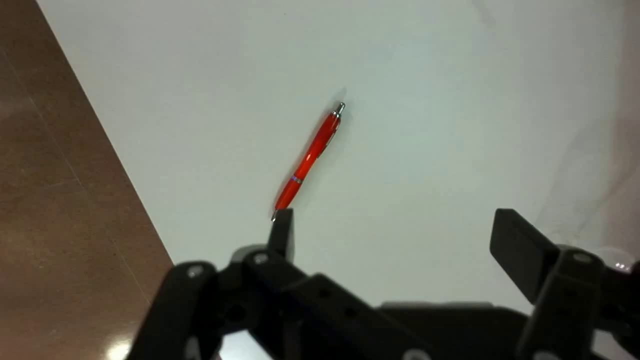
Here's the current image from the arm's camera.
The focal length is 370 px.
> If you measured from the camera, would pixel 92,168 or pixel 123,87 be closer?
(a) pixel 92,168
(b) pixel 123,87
b
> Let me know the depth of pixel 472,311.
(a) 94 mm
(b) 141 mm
a
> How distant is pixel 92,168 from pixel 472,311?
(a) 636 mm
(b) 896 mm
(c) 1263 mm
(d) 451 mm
c
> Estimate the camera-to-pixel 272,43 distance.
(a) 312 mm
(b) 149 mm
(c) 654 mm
a
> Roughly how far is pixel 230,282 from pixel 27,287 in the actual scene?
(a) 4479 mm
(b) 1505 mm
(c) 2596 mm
b
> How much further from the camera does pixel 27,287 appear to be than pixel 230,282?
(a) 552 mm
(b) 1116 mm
b
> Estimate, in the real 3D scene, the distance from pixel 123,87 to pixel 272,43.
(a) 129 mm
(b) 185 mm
a
